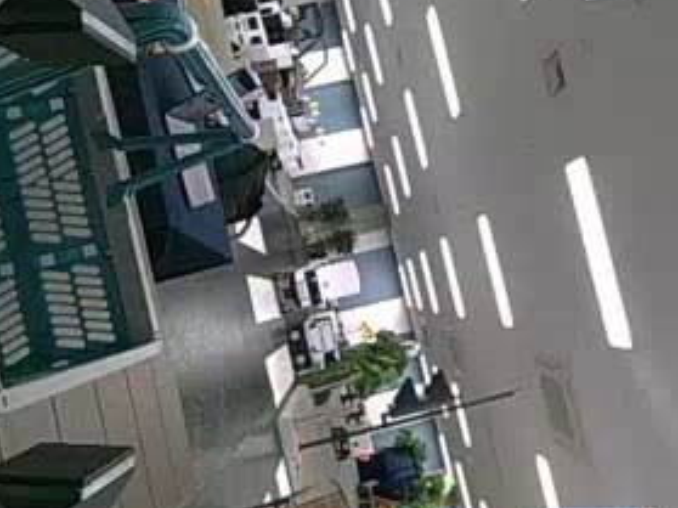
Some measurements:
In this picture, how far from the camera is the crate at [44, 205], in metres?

about 0.413 metres

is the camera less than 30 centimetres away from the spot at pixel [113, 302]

nope

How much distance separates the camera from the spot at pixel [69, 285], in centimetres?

about 41.3 centimetres

